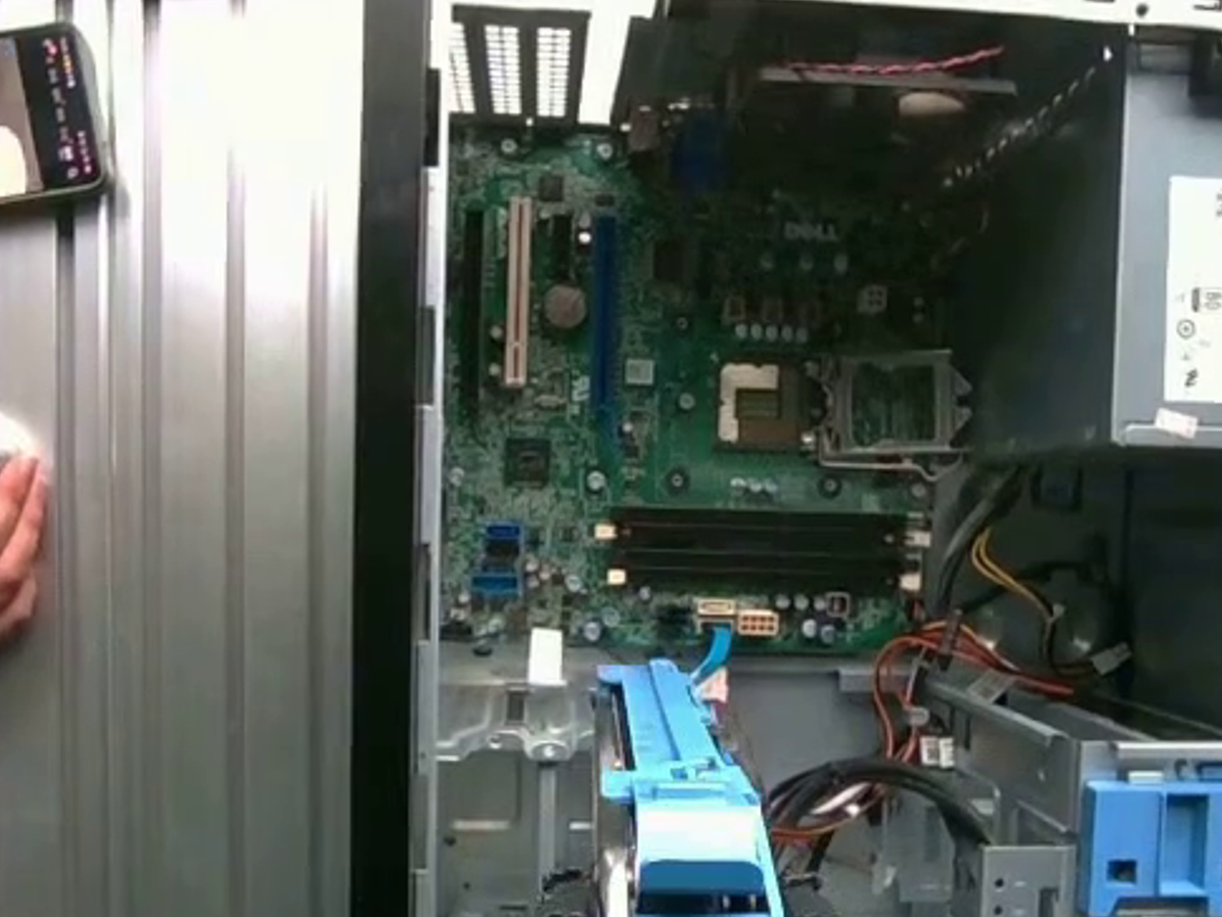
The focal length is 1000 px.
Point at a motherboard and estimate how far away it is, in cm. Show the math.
Pixel: (706, 411)
Endpoints: (699, 637), (709, 179)
Span in pixels = √((709 - 699)² + (637 - 179)²) = 458 px
Physical span ≈ 21.8 cm
Depth = focal length × physical span / span in pixels = 1000 × 21.8 / 458 = 47.6 cm
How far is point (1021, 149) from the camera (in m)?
0.415
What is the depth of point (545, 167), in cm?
46.7
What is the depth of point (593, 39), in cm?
37.7
